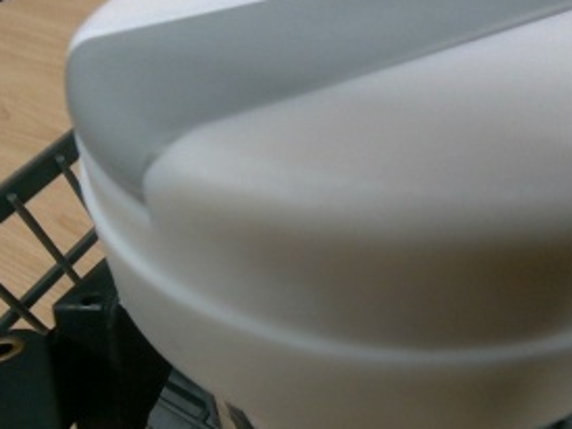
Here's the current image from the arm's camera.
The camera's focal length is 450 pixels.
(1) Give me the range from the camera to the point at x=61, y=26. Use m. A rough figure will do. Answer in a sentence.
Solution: The distance from the camera to the point at x=61, y=26 is 0.42 metres.
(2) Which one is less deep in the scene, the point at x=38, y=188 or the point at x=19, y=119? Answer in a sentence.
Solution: Of the point at x=38, y=188 and the point at x=19, y=119, the lower depth value goes to the point at x=38, y=188.
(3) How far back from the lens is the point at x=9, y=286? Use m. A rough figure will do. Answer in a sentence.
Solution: Looking through the camera, the point at x=9, y=286 is about 0.24 metres away.
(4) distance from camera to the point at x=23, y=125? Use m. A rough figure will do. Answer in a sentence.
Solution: In this image, the depth of the point at x=23, y=125 is roughly 0.33 metres.
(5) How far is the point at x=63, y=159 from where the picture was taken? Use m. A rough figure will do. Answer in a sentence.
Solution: The camera is separated from the point at x=63, y=159 by 0.15 metres.
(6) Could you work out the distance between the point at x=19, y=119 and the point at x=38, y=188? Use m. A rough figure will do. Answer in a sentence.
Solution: The Euclidean distance from the point at x=19, y=119 to the point at x=38, y=188 measures 0.22 metres.
